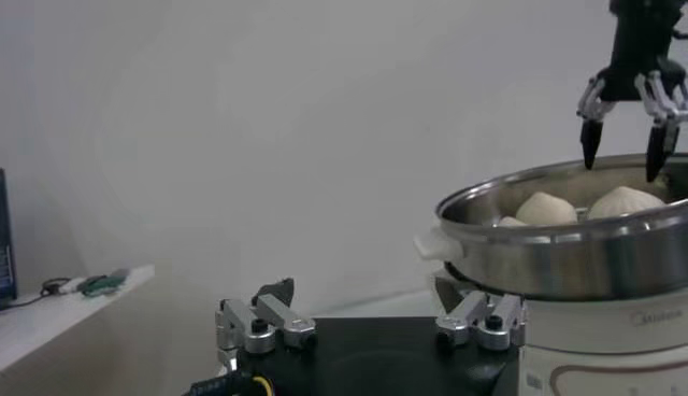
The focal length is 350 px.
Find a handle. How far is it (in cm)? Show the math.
Location: (438, 246)
Endpoints: (421, 255), (454, 238)
Span in the image = √((454 − 421)² + (255 − 238)²) = 37 px
Physical span ≈ 4.2 cm
Distance = focal length × physical span / span in the image = 350 × 4.2 / 37 = 39.7 cm
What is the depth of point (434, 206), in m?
0.719
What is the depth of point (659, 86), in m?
0.359
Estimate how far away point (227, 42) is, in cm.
67.0
